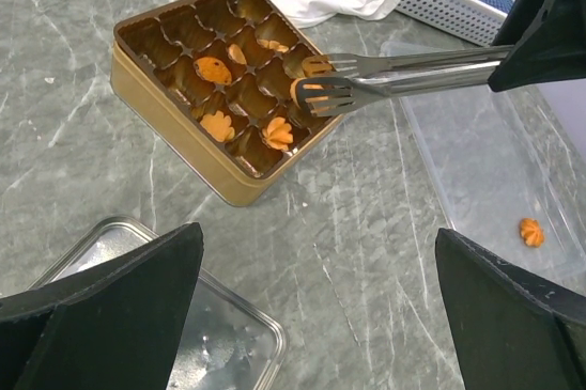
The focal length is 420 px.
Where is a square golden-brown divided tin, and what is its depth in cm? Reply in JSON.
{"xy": [163, 44], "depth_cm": 38.0}
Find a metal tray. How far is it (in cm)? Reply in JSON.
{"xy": [232, 348], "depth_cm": 34.3}
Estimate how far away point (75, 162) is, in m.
0.347
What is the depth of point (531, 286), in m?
0.091
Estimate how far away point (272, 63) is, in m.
0.429
